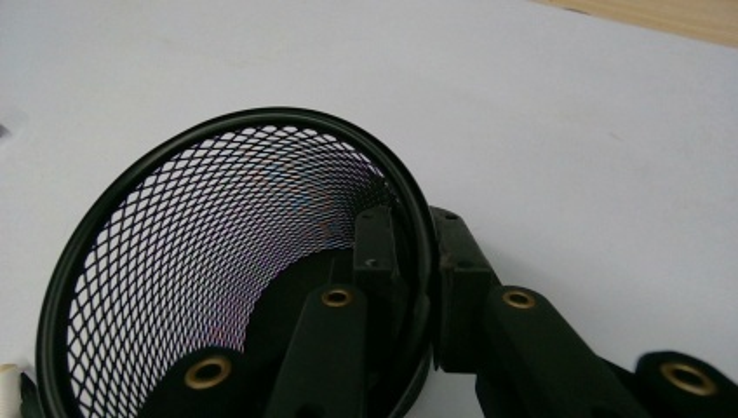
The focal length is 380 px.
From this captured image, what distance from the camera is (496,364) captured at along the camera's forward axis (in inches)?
2.52

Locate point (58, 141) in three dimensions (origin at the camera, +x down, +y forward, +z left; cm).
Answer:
(-4.6, 25.8, 21.3)

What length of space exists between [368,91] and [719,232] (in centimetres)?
19.6

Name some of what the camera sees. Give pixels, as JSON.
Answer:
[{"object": "cup", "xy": [201, 262]}]

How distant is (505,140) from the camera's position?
212 mm

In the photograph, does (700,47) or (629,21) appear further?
(629,21)

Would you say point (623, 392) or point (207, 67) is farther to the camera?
point (207, 67)

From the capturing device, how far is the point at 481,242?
18.4cm

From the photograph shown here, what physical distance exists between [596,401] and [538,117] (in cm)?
19.8

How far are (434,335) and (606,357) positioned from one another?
116mm

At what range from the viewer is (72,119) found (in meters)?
0.268

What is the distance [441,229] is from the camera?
0.094 meters

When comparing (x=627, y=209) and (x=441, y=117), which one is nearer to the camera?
(x=627, y=209)

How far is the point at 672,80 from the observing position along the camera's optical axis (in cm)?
21.7

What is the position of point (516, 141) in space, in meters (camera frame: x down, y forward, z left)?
(-0.037, 0.210, -0.082)

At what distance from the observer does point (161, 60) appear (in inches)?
11.38

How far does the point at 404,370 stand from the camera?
0.075 m

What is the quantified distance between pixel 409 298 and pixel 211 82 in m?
0.246
